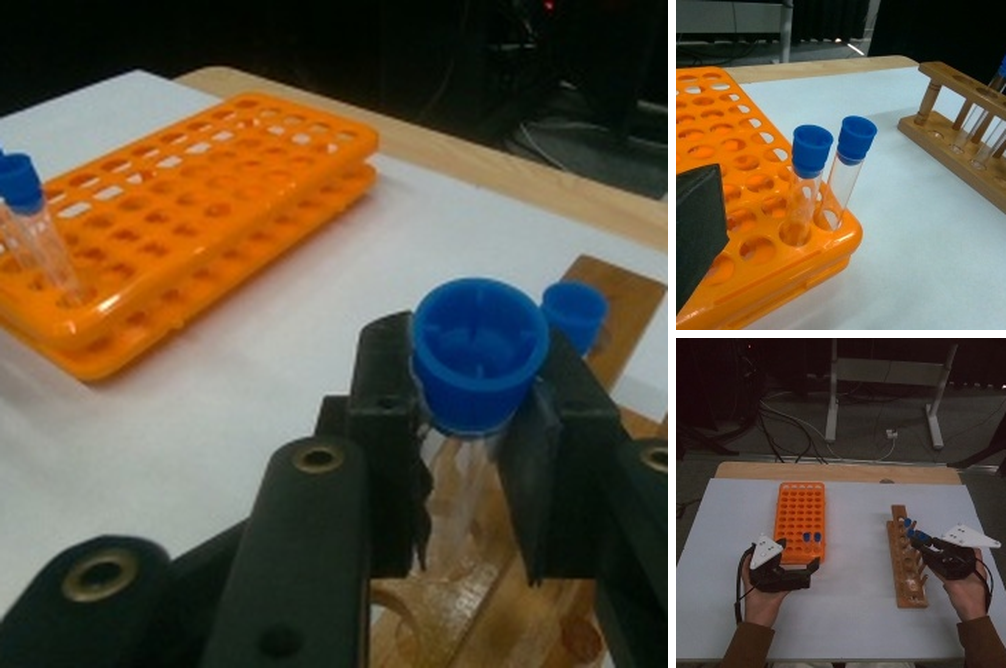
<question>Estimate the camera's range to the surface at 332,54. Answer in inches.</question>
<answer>61.5</answer>
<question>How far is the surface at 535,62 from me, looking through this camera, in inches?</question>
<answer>71.1</answer>
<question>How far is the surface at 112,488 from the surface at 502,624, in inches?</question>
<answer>6.6</answer>
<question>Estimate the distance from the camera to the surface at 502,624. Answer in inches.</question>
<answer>7.7</answer>
